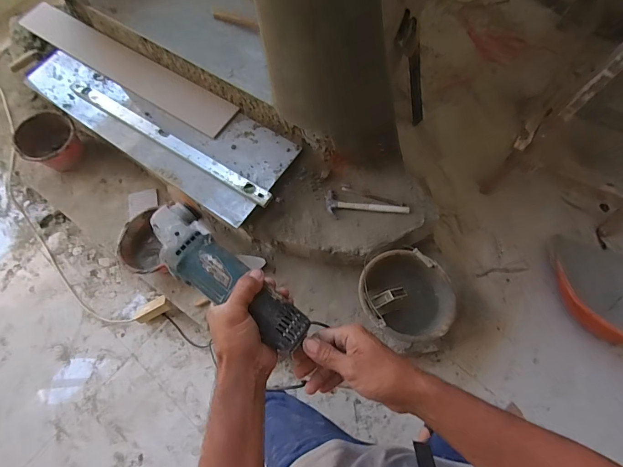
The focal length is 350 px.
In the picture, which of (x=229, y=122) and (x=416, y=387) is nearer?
(x=416, y=387)

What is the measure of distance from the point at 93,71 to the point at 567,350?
2.150 m

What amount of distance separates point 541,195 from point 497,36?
938mm

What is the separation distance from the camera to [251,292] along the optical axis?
1.326ft

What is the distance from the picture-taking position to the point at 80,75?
1.414m

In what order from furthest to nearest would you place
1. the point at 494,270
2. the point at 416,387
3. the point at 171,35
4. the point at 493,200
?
the point at 493,200 → the point at 494,270 → the point at 171,35 → the point at 416,387

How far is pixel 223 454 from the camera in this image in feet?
1.153

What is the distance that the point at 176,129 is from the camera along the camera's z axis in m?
1.281

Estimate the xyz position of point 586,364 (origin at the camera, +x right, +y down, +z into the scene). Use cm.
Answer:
(101.2, 48.2, 128.8)

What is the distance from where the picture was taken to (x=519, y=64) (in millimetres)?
1694

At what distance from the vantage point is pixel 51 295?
1504mm

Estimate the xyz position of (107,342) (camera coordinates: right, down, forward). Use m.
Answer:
(-0.833, 0.445, 1.433)

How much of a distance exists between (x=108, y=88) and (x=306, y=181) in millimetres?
890

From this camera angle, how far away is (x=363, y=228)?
1.170 metres

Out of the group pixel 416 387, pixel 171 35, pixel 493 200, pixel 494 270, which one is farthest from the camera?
pixel 493 200

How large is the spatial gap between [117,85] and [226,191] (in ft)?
2.268

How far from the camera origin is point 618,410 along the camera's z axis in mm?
1265

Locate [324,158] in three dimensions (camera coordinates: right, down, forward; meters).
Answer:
(0.044, -0.266, 1.235)

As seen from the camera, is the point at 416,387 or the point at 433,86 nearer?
the point at 416,387

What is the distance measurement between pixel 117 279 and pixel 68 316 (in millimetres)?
238

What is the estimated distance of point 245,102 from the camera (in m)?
1.245

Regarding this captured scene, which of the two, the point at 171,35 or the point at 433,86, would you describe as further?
the point at 433,86

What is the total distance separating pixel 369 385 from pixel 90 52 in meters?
1.746
